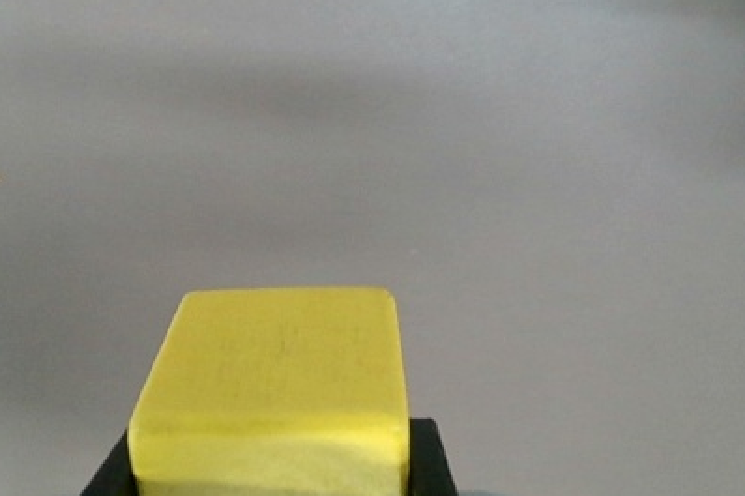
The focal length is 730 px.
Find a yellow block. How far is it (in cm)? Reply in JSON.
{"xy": [268, 431], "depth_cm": 12.1}
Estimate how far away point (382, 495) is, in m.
0.124
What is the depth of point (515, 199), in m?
0.512
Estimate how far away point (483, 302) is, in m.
0.531
